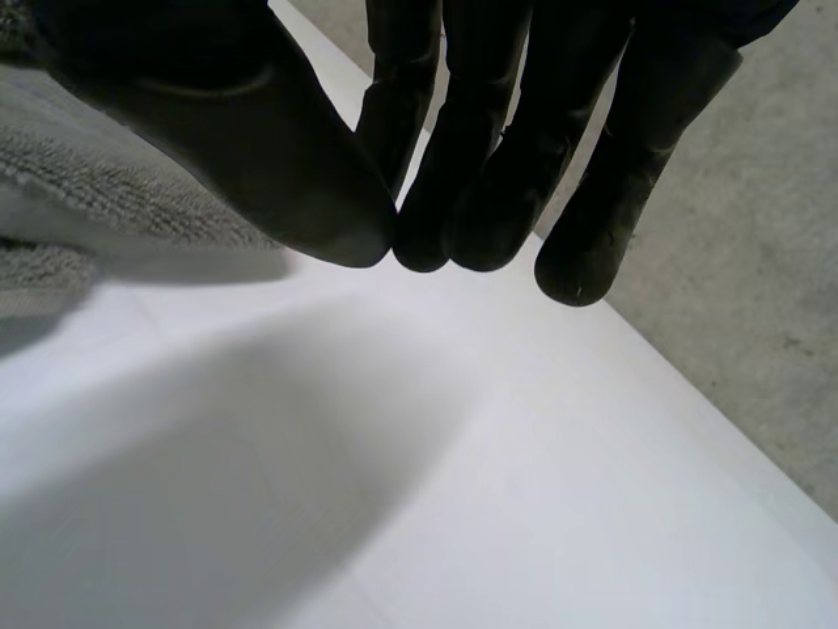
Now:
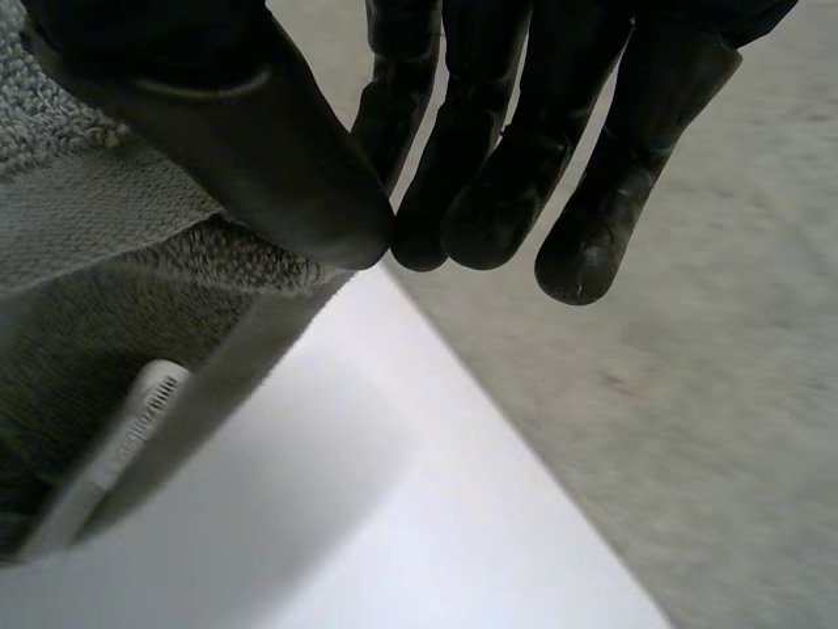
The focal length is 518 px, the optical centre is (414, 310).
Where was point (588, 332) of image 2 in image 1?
[767, 302]
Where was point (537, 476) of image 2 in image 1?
[728, 429]
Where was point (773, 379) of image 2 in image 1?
out of view
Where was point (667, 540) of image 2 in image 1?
out of view
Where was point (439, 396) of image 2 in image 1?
[644, 367]
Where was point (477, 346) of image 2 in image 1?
[658, 322]
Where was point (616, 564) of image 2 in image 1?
[807, 502]
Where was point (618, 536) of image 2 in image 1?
[806, 478]
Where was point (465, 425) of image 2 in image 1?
[669, 389]
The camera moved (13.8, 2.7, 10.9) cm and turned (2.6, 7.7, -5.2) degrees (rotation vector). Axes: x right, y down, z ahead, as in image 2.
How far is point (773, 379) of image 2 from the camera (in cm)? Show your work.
Same point in image 1: out of view, so can't triangulate
Depth ≈ 43.8 cm
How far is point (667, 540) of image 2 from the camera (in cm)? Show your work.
Same point in image 1: out of view, so can't triangulate
Depth ≈ 48.5 cm
